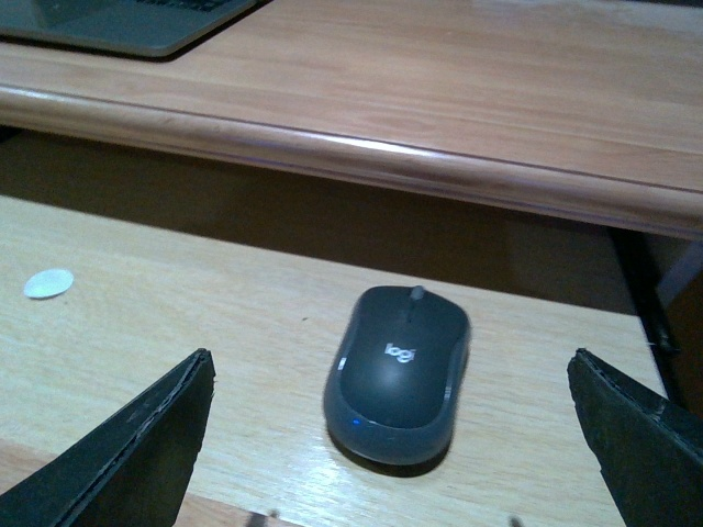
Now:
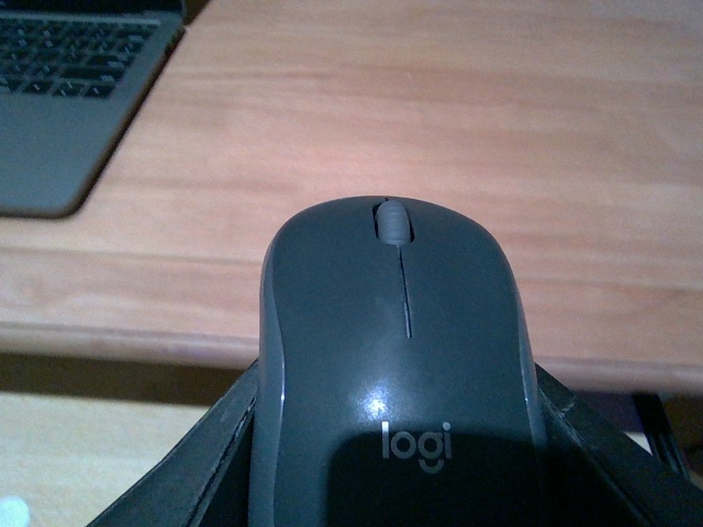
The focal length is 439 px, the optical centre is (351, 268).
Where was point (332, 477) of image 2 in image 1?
moved
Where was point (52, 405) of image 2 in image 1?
[108, 224]
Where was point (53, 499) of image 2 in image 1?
[94, 275]
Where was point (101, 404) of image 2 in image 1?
[146, 228]
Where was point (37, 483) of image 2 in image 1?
[85, 265]
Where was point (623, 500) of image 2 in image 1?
on the gripper
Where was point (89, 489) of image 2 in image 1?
[124, 274]
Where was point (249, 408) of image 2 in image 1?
on the gripper
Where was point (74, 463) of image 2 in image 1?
[116, 258]
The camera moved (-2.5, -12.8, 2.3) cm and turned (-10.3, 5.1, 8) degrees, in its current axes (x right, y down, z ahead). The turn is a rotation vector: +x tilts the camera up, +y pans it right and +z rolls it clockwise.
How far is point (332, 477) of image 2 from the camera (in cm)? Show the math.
Match in image 1: it moved, so can't triangulate
Estimated depth ≈ 6.7 cm
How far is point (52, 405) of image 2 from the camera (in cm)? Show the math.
Match in image 1: (108, 224)
Lens distortion: small
Corrected for the turn = (108, 224) rotated by (10.3, -5.1, -8) degrees = (36, 178)
Disparity in y = 178 - 405 = -227 px
Pixels from centre = 178 - 268 = -90 px
Depth = (focal length × move down - pixels from centre × move ahead) / disparity = (439 × (-12.8) - (-90) × 2.3) / (-227) = (-5619.2 - (-207)) / (-227) = -5412.2 / (-227) = 23.8 cm
